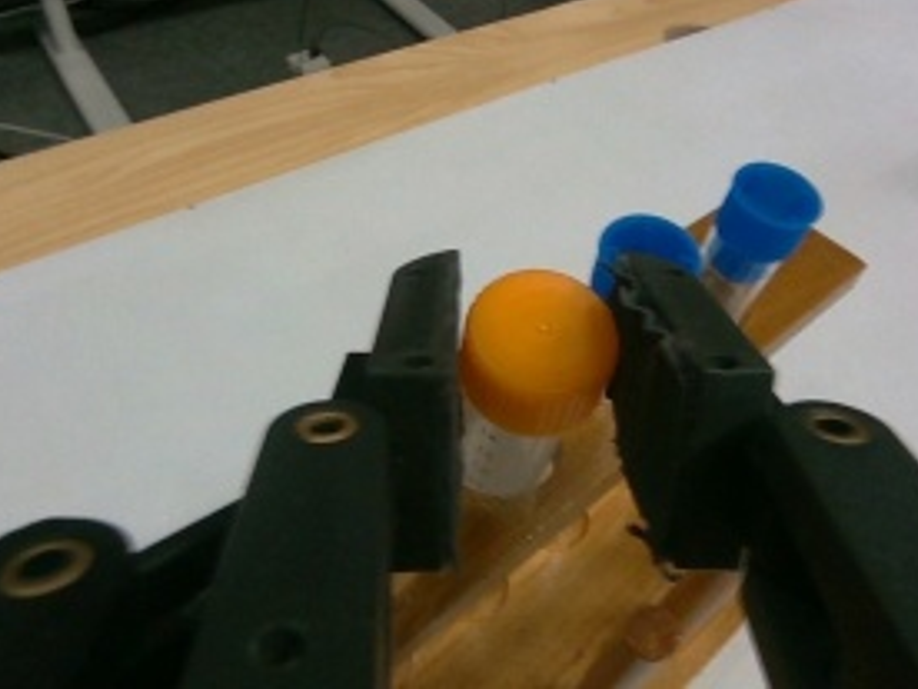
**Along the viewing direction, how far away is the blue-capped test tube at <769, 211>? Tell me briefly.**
125 millimeters, roughly.

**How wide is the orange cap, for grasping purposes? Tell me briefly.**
18 millimeters or so.

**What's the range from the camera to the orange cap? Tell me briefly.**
Around 88 millimeters.

